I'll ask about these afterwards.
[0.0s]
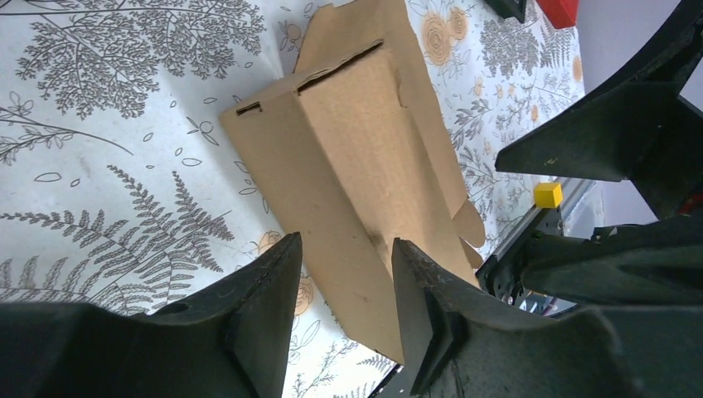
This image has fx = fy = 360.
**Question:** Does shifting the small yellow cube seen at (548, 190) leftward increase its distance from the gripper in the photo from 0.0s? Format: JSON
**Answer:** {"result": false}

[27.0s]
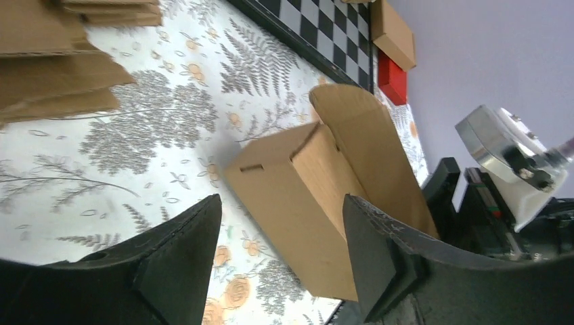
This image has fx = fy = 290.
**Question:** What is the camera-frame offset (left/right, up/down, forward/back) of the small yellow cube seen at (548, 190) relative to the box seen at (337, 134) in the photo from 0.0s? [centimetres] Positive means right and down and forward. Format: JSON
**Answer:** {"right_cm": 25.7, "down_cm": 1.0, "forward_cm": 31.8}

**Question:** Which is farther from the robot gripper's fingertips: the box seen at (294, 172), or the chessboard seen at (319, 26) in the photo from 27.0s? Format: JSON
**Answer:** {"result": "chessboard"}

